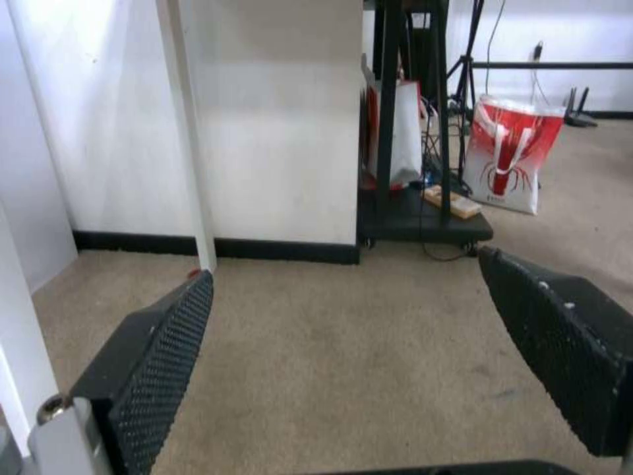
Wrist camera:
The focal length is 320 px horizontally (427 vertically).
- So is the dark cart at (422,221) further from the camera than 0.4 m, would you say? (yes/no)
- yes
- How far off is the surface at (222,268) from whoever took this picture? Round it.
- I'd estimate 94 cm.
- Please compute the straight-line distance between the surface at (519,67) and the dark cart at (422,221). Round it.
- Looks like 205 cm.
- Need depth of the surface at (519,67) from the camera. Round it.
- 239 cm.
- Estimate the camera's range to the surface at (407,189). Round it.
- It's roughly 117 cm from the lens.
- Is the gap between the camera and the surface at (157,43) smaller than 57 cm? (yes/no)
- no
